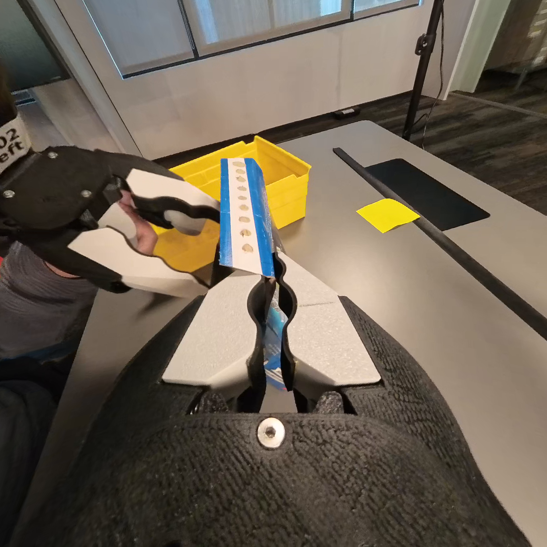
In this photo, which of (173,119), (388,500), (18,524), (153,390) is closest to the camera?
(388,500)

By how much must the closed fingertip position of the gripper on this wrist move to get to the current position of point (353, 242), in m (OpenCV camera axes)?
(0.139, -0.040, 0.242)

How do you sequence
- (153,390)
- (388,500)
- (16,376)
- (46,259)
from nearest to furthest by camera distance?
(388,500) → (153,390) → (46,259) → (16,376)

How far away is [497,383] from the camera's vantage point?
0.24 meters

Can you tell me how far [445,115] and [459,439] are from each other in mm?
3209

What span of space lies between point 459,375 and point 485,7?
375.6 centimetres

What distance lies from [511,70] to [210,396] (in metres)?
4.05

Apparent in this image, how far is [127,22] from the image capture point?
1.91 m

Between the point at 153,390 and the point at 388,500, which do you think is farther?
the point at 153,390

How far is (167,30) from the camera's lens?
6.543 feet

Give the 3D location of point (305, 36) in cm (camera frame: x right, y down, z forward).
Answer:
(30.9, -228.6, 221.2)

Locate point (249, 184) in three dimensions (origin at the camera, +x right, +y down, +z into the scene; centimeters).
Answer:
(-1.7, -6.3, 16.3)

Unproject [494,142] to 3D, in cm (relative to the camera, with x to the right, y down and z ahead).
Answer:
(174.6, -103.6, 181.6)

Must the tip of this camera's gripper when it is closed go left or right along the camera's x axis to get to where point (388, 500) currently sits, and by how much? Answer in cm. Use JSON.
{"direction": "right", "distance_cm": 2.1}

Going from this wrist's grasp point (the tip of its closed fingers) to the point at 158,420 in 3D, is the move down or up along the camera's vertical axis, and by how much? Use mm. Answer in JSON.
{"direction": "down", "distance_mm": 49}

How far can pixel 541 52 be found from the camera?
223.9 cm

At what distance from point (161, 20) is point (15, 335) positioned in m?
2.87

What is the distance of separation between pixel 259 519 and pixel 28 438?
16.40 inches

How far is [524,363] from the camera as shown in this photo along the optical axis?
0.796 feet

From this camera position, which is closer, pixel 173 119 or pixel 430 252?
pixel 430 252

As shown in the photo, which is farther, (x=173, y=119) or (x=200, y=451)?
(x=173, y=119)

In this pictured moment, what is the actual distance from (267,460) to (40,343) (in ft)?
1.25

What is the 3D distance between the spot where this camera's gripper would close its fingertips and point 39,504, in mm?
348

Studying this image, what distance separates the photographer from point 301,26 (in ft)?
7.25

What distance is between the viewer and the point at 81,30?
6.070ft

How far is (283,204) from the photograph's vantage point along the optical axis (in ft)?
1.33

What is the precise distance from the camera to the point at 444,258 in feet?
1.13
